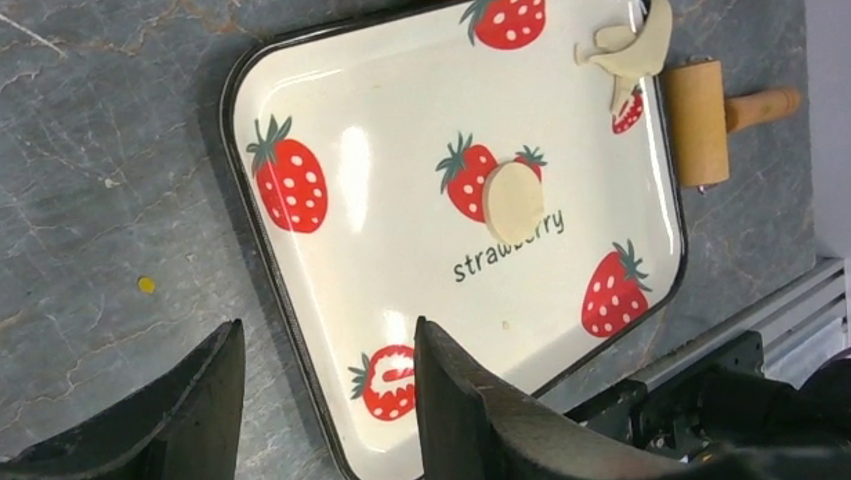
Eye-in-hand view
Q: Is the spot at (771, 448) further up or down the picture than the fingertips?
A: In the picture, the spot at (771, 448) appears further down.
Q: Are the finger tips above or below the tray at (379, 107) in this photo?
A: The finger tips appear below the tray at (379, 107) in the photo.
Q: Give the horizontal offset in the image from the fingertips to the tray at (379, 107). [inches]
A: The off-center distance of the tray at (379, 107) from the gripper centerline is 1.0in right.
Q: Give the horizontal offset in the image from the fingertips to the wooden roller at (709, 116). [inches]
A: The off-center distance of the wooden roller at (709, 116) from the gripper centerline is 11.4in right.
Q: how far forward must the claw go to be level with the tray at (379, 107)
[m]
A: Depth-wise, along the approach, the tray at (379, 107) lies in front of the fingers by 0.206m.
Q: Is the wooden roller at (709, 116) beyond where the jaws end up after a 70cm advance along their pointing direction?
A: No.
